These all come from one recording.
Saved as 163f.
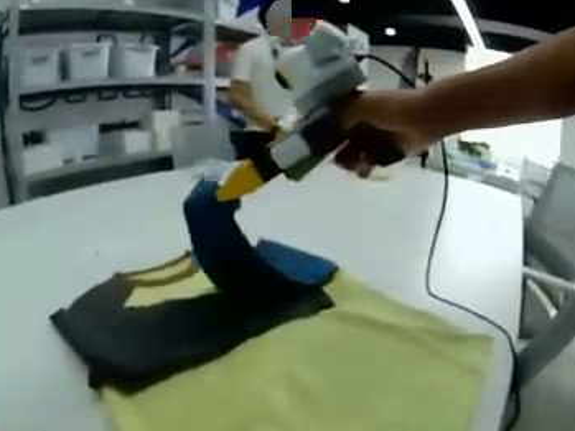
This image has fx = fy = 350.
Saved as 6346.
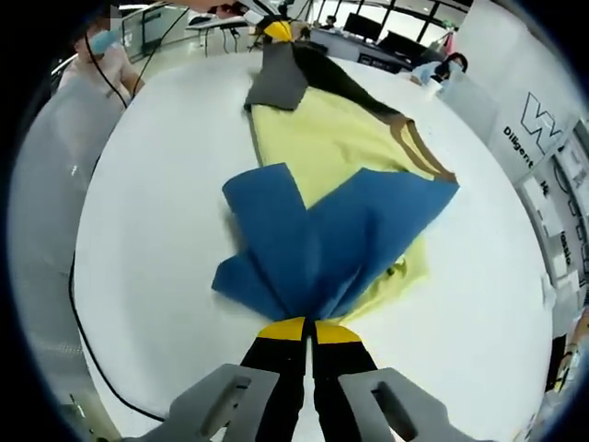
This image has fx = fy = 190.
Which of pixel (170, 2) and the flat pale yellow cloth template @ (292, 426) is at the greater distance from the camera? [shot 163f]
pixel (170, 2)

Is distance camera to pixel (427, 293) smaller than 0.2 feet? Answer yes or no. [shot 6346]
no

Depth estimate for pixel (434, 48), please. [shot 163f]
16.9 feet

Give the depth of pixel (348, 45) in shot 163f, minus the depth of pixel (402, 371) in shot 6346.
0.6 feet

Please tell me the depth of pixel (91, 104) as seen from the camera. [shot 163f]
8.0 feet

